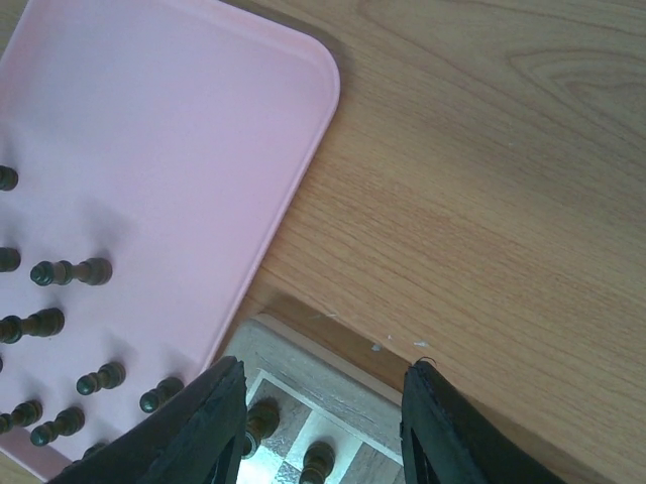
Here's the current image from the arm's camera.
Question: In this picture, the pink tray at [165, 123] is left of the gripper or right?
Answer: Left, I think.

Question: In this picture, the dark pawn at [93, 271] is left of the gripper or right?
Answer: Left, I think.

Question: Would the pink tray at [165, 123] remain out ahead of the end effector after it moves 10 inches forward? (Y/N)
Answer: N

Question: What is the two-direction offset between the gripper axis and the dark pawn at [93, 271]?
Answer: The alignment correction needed for the dark pawn at [93, 271] in the gripper's own frame is 0.142 metres left and 0.047 metres down.

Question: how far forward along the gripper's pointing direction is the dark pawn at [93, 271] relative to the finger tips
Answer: The dark pawn at [93, 271]: 0.131 metres.

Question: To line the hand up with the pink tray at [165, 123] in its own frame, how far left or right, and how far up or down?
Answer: Move the gripper 0.104 metres left and 0.031 metres up.

